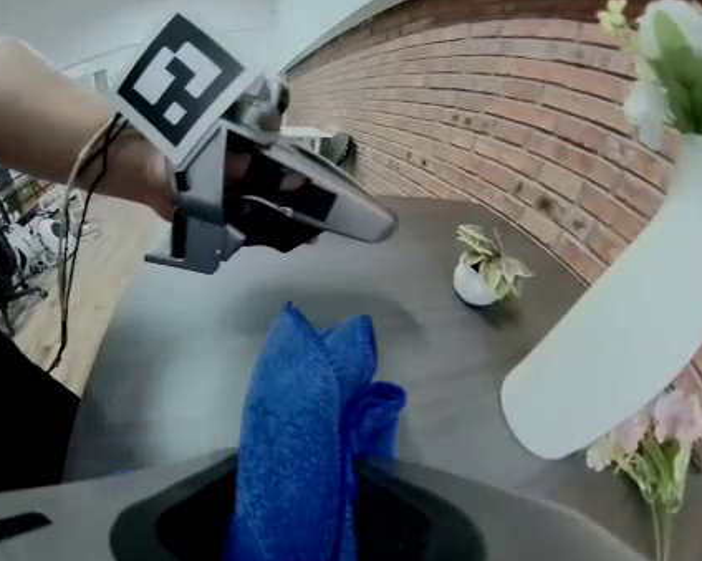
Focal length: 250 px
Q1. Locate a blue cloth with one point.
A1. x=302, y=399

